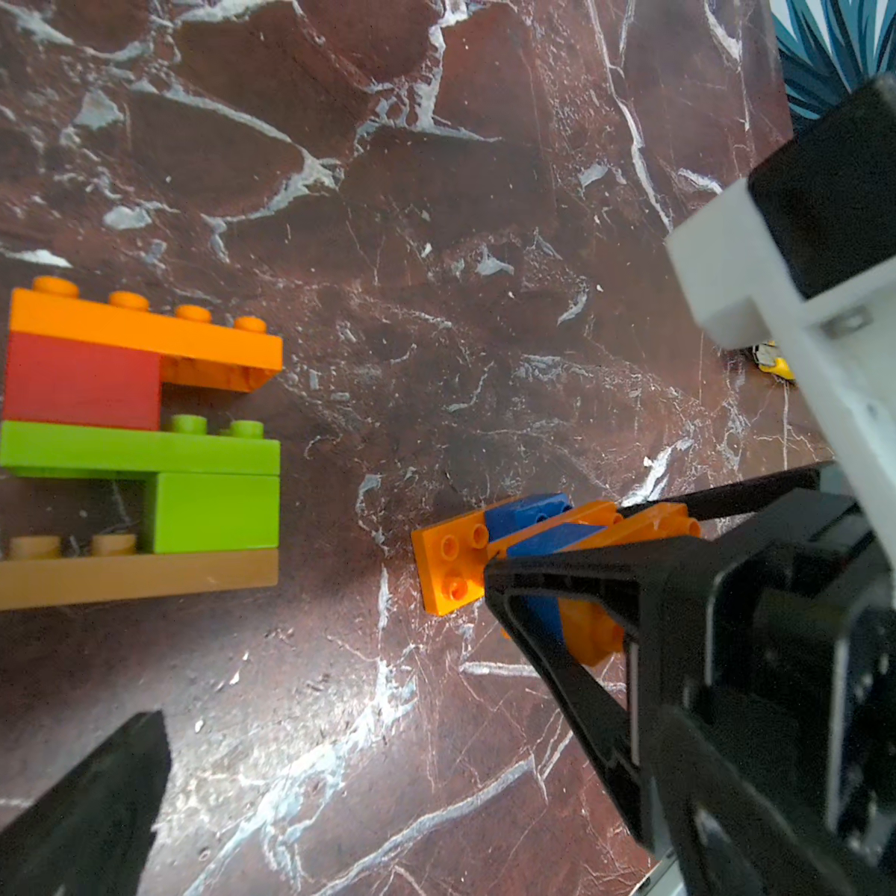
Give me the side offset to the blue lego brick located at (527, 511), measured from the fingertips.
Options: 4.8 cm to the right | 4.8 cm to the left
4.8 cm to the right

